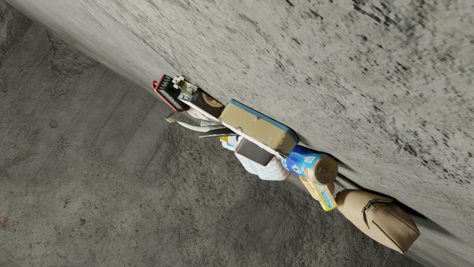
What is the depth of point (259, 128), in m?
0.711
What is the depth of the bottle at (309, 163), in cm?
78.7
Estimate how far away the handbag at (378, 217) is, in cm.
80.2
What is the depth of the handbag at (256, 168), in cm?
101.1
